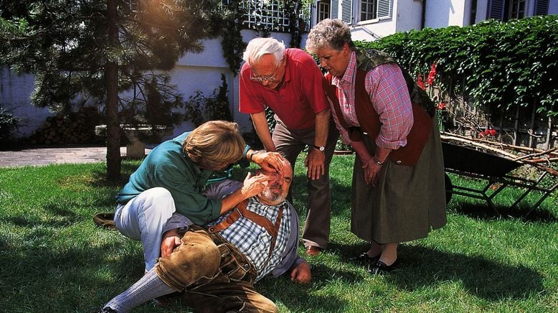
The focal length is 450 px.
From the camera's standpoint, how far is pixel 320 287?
2717mm

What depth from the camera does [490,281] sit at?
283 centimetres

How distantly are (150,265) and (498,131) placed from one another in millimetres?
5654

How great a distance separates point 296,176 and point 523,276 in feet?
12.0

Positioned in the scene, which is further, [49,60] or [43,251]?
[49,60]

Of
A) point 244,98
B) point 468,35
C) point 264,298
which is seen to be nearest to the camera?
point 264,298

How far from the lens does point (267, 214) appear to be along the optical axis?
2.61m

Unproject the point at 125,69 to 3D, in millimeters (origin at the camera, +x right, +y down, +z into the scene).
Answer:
(-1978, -1116, 5754)

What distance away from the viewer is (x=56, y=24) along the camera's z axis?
5316 mm

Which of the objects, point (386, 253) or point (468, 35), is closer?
point (386, 253)

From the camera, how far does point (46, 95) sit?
553cm

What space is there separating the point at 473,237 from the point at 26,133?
10.2m

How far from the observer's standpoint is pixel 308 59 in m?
2.93

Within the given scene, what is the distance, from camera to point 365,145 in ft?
9.98

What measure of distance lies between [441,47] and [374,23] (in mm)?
4511

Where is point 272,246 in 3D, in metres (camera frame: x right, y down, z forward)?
(-0.04, 0.52, 2.56)

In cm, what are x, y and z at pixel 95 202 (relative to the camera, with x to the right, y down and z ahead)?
(-191, 48, 463)

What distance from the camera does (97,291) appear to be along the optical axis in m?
2.53

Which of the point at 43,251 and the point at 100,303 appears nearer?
the point at 100,303

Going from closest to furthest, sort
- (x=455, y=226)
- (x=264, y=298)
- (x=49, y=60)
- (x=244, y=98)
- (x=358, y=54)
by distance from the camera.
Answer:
(x=264, y=298) → (x=358, y=54) → (x=244, y=98) → (x=455, y=226) → (x=49, y=60)

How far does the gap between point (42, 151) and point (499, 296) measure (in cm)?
891

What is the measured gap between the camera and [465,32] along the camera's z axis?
260 inches

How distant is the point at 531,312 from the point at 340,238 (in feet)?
5.00
